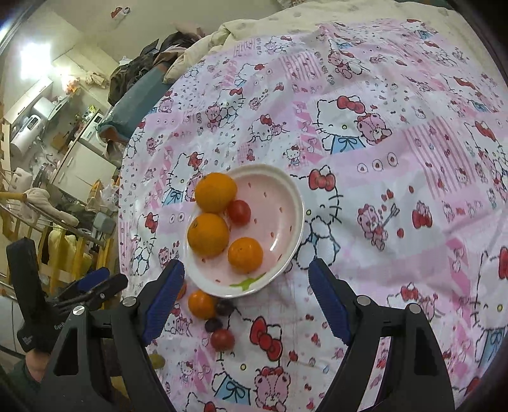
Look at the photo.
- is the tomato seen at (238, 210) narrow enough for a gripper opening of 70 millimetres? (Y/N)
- Y
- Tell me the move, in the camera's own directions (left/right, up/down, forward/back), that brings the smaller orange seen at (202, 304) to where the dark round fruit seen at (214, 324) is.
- 14 millimetres right, 31 millimetres down and 1 millimetre forward
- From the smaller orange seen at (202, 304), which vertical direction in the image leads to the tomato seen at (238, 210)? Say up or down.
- up
